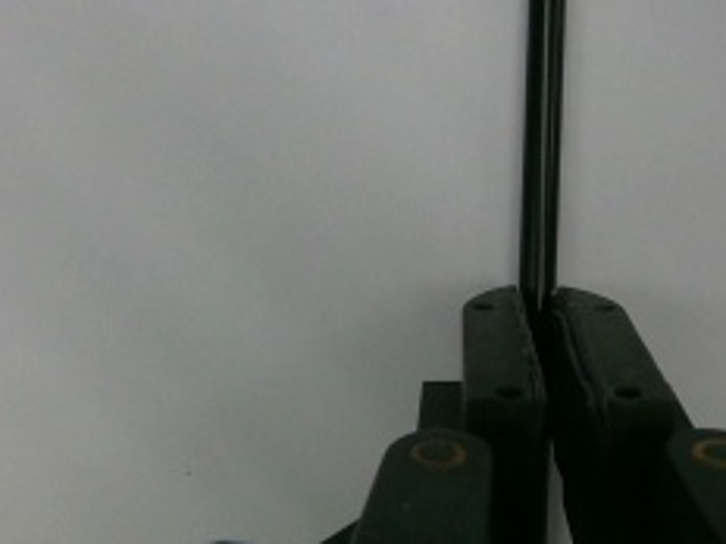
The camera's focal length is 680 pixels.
Is the gap between the camera and the spot at (76, 107) smaller than 5 centimetres? Answer yes or no.
no
Give the depth of the thin brush @ (536, 117) relative to the camera. Give it in centimetres.
10.6 centimetres
how far apart the thin brush @ (536, 117) and the spot at (283, 508)
Give it in centimetres.
7.5 centimetres
The spot at (26, 445) — depth in centimetres?
12.0 centimetres
Say the depth of the spot at (395, 136). Give it in centimetres.
11.1 centimetres
What depth would a depth sensor at the camera report for the spot at (283, 508) in centimetres?
11.3 centimetres
Estimate the real-world distance between the spot at (26, 445) and the spot at (76, 107). Give it in centimetres.
5.6 centimetres
